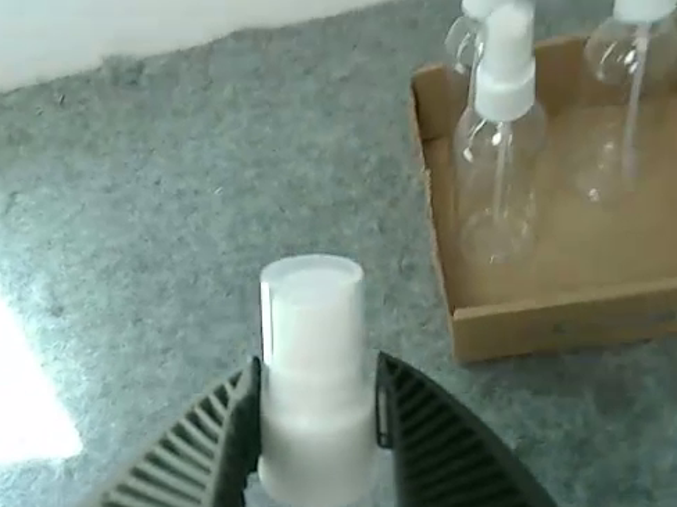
Estimate how far from the lens point (121,111) is. Don't use digits.
Forty-nine centimetres.
Which object has the greater depth, the cardboard box at pixel (613,316) or point (28,200)?
Point (28,200).
Say how far the cardboard box at pixel (613,316) is from point (33,89). Don't use digits.
Forty-eight centimetres.
Tell me: point (243,317) or point (464,506), which is nearer the camera?
Point (464,506).
Which lies at a shorter distance from the camera: point (536,233) or point (33,89)?
Point (536,233).
Depth of point (35,347) from the viewer? Don't use digits.
Thirty-nine centimetres.
How far is point (121,111) located from point (536,233)? Don't use digits.
Thirty-three centimetres.
